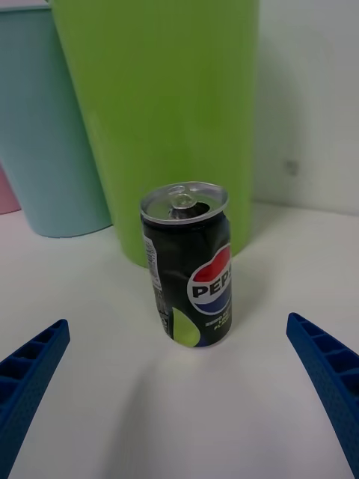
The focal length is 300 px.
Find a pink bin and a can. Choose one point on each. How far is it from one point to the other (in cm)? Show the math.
Pink bin: at (10, 203), depth ≈ 43.9 cm
Can: at (187, 240), depth ≈ 15.5 cm
Offset across the image ≈ 26.1 cm
Depth offset = 43.9 - 15.5 = 28.4 cm
Total distance = √(offset across the image² + depth offset²) = √(26.1² + 28.4²) = 38.6 cm
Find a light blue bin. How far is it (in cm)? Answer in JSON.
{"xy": [45, 150], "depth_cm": 30.4}
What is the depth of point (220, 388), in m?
0.178
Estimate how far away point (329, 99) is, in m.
0.284
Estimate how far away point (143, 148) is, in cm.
22.1
